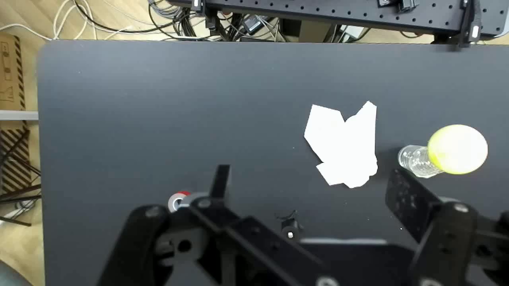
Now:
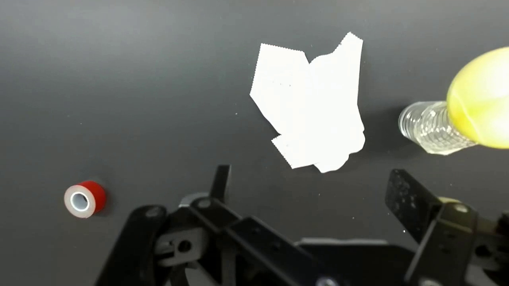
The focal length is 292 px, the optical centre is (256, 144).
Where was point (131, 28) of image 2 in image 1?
[226, 90]
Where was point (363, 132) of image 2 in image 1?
[376, 162]
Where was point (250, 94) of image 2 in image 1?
[304, 136]
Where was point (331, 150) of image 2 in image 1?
[354, 173]
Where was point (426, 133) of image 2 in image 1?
[415, 164]
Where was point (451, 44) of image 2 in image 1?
[428, 111]
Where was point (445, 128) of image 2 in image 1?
[426, 162]
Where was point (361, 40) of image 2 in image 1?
[375, 106]
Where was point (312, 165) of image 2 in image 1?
[343, 183]
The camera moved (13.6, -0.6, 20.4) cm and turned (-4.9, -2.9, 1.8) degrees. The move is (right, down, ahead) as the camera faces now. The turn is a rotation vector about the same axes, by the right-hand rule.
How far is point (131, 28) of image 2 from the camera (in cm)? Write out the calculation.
Same point in image 1: (226, 90)
Lens distortion: small
Without the rotation = (226, 90) rotated by (4.9, 2.9, -1.8) degrees = (238, 65)
Disparity in x = 238 - 131 = 107 px
Pixels from centre = 238 - 256 = -18 px
Depth = (focal length × move right - pixels from centre × move ahead) / disparity = (292 × 13.6 - (-18) × 20.4) / 107 = (3971.2 - (-367.2)) / 107 = 4338.4 / 107 = 40.5 cm
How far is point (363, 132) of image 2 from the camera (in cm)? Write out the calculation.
Same point in image 1: (376, 162)
Lens distortion: small
Without the rotation = (376, 162) rotated by (4.9, 2.9, -1.8) degrees = (394, 133)
Disparity in x = 394 - 363 = 31 px
Pixels from centre = 394 - 256 = 138 px
Depth = (focal length × move right - pixels from centre × move ahead) / disparity = (292 × 13.6 - 138 × 20.4) / 31 = (3971.2 - 2815.2) / 31 = 1156 / 31 = 37.3 cm
